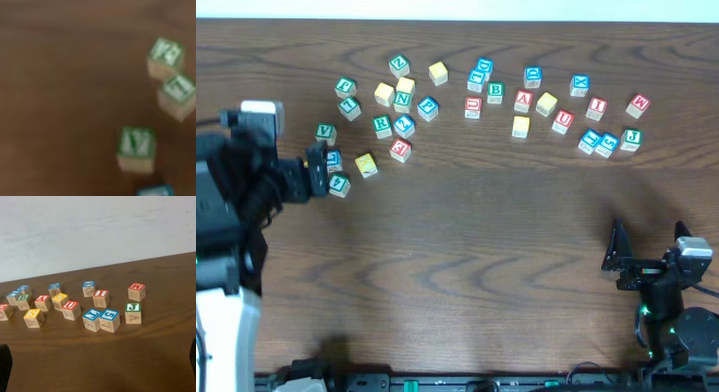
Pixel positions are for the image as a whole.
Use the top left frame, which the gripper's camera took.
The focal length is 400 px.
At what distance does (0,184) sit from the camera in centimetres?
39.7

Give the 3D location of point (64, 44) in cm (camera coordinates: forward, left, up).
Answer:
(47.9, 3.5, 6.0)

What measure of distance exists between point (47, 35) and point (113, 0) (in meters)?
0.092

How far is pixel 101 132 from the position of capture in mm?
410

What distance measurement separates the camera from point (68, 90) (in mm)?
444

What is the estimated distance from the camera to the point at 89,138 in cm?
40.8

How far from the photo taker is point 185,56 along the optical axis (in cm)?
44.6

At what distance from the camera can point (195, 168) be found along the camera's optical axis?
1.225ft

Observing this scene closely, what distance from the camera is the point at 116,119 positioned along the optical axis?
41.6 centimetres

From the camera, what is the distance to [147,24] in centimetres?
47.9

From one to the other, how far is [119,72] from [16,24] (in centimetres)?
14.3

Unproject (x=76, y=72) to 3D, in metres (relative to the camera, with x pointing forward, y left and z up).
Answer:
(0.455, 0.020, 0.028)

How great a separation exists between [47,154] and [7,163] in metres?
0.037

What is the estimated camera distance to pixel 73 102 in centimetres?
43.4

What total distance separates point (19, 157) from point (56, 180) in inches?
1.79

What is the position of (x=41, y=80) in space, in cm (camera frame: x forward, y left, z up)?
(45.6, 5.8, 1.8)
